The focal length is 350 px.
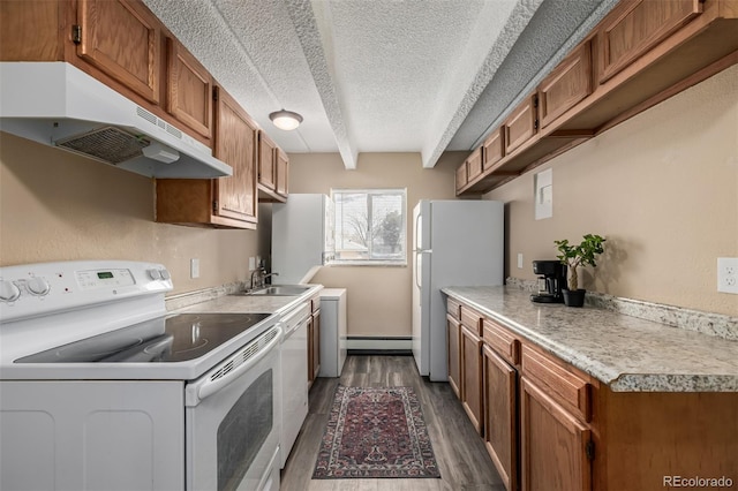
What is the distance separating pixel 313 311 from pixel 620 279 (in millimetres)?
2237

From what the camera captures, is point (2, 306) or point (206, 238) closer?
point (2, 306)

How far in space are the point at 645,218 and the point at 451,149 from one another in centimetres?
278

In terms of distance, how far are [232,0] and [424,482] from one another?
8.70 ft

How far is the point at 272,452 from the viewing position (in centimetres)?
170

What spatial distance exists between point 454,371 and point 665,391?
2.12 meters

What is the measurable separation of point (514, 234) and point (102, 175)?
120 inches

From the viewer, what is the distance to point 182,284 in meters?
2.14

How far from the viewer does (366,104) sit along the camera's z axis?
2.99 metres

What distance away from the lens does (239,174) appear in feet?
7.27

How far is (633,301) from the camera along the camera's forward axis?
1684 millimetres

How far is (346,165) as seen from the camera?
4152mm

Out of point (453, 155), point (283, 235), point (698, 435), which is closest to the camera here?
point (698, 435)

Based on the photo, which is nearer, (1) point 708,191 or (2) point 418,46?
(1) point 708,191

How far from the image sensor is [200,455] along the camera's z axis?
3.27 feet

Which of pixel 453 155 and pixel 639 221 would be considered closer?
pixel 639 221

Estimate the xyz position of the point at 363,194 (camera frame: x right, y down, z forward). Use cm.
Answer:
(-7, -65, 450)

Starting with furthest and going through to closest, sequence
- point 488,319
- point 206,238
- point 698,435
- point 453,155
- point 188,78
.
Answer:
point 453,155 → point 206,238 → point 488,319 → point 188,78 → point 698,435

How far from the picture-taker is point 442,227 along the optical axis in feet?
11.0

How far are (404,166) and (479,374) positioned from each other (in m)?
2.80

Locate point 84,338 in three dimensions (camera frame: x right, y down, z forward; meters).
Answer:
(-1.03, 0.34, 1.28)

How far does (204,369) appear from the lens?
3.42 feet

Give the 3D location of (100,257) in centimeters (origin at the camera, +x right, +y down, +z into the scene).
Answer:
(-115, 5, 151)
